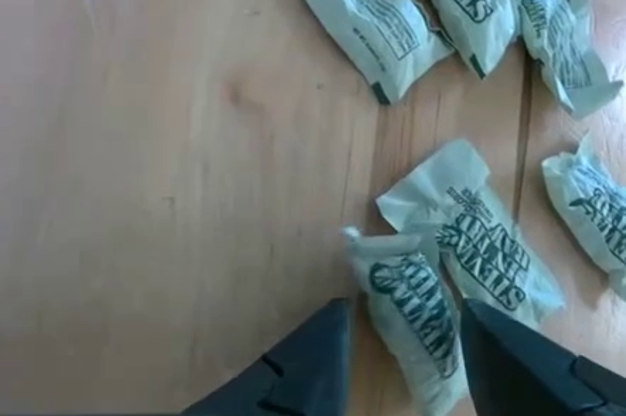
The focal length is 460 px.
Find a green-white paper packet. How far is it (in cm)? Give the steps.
Location: (445, 198)
Opposite edges: (416, 167), (541, 321)
Apparent span = sqrt((541 - 416)^2 + (321 - 167)^2) = 198 px
Physical span: about 5.3 cm
Distance = focal length * physical span / apparent span = 460 * 5.3 / 198 = 12.3 cm
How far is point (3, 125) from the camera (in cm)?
8.9
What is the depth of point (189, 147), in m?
0.100
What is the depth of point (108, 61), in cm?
9.6
